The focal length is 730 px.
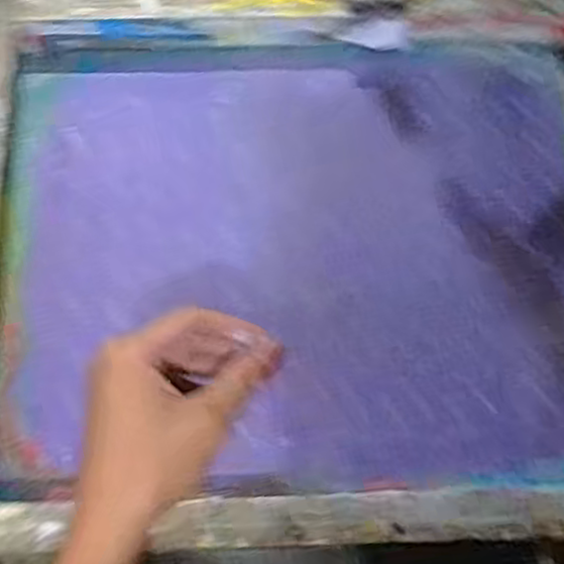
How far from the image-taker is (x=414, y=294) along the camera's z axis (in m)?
0.589

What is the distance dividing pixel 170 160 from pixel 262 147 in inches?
3.22

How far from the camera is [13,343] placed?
1.684ft

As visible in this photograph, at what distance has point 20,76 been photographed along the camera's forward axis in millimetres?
600

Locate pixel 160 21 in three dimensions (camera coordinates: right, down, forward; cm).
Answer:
(-10.6, -22.7, 61.8)

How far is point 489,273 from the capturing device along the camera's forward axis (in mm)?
602

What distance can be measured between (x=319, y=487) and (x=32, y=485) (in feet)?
0.640

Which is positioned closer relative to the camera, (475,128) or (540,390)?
(540,390)

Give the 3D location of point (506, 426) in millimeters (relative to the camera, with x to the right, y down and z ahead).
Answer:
(157, 102, 553)

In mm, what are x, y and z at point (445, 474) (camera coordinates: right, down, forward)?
(110, 132, 531)

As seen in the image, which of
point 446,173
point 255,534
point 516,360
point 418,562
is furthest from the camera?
point 446,173

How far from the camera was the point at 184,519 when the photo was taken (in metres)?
0.454

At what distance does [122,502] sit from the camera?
1.127 feet

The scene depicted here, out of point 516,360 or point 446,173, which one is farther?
point 446,173

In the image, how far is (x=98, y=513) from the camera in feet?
1.124

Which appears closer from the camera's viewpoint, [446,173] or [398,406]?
[398,406]

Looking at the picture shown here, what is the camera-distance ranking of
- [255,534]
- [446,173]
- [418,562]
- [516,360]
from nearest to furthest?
[255,534]
[418,562]
[516,360]
[446,173]

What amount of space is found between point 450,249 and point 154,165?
0.251 metres

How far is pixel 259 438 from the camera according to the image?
0.517m

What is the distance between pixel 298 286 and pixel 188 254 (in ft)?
0.297

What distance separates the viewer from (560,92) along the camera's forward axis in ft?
2.189

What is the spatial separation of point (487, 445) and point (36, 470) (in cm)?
31.6

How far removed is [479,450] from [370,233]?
0.183 metres
